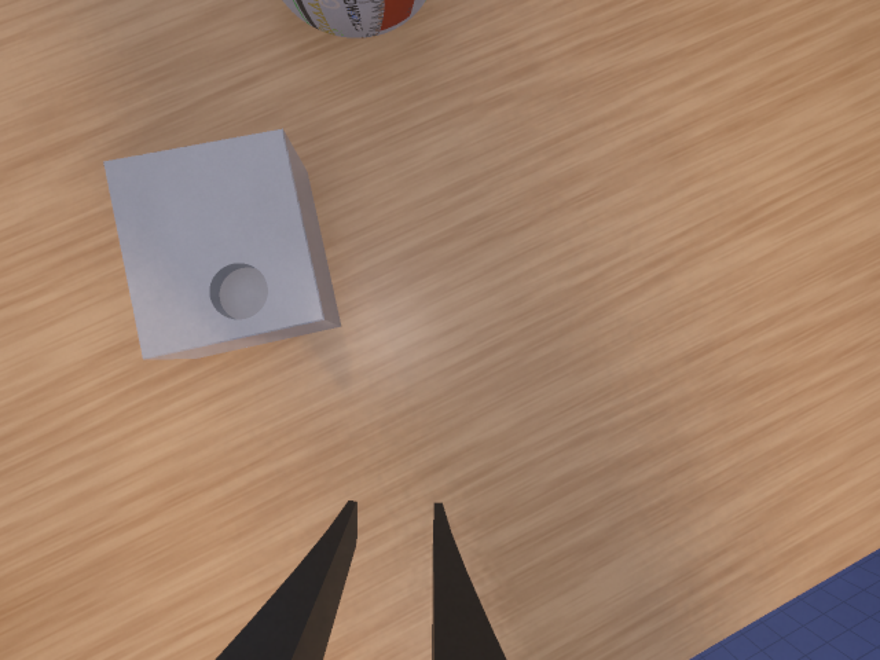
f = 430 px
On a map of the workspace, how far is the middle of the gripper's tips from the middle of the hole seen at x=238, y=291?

0.094m

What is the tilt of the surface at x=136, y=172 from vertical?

90°

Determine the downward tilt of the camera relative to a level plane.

85°

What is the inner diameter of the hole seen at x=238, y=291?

0.020m

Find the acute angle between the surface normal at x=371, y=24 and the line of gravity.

78°

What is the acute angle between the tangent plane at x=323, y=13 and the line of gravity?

9°

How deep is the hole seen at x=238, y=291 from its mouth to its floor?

0.008m

